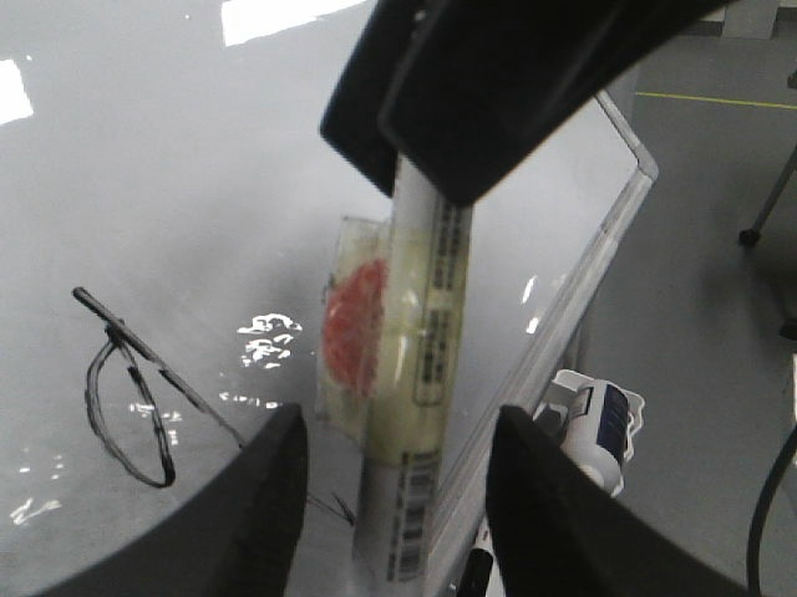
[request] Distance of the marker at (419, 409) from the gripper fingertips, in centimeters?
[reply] 1.4
